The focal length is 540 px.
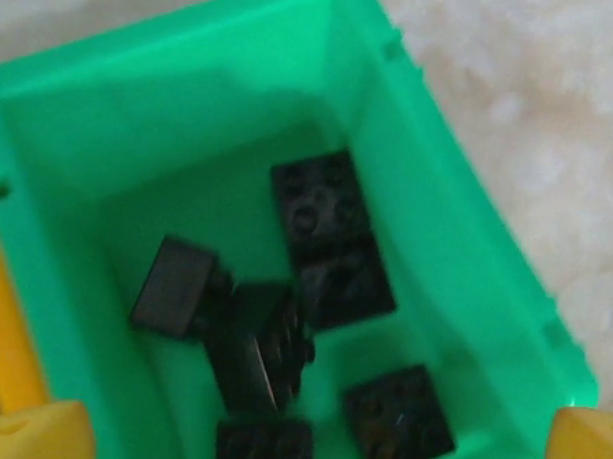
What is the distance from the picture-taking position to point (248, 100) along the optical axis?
196mm

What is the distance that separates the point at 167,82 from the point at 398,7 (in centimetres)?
13.5

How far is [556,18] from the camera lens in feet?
0.839

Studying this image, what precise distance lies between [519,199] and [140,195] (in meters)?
0.158

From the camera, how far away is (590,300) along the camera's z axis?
0.219m

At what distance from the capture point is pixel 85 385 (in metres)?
0.124

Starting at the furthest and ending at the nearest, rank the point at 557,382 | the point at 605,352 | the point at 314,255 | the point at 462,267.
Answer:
1. the point at 605,352
2. the point at 314,255
3. the point at 462,267
4. the point at 557,382

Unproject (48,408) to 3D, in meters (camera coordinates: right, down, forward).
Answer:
(-0.041, 0.029, 0.086)

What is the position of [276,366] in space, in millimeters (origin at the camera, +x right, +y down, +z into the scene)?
(-9, 42, 166)

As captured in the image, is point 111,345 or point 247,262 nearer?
point 111,345

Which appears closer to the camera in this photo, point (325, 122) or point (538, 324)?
point (538, 324)

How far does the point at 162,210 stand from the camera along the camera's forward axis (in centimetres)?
21.5

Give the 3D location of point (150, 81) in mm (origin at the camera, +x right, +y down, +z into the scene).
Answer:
(-47, -44, 163)

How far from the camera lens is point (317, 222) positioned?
7.71 inches

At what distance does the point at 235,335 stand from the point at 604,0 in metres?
0.241

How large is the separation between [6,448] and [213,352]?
9.9cm

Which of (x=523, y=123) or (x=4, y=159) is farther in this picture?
(x=523, y=123)

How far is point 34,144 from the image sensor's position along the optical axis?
0.530ft

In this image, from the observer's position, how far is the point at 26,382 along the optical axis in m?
0.124

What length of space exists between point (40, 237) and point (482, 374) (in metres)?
0.135

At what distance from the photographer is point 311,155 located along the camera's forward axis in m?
0.226

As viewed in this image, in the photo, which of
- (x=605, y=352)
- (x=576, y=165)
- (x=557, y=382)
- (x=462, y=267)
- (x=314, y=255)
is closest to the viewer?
(x=557, y=382)

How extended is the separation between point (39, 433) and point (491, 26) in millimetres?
249
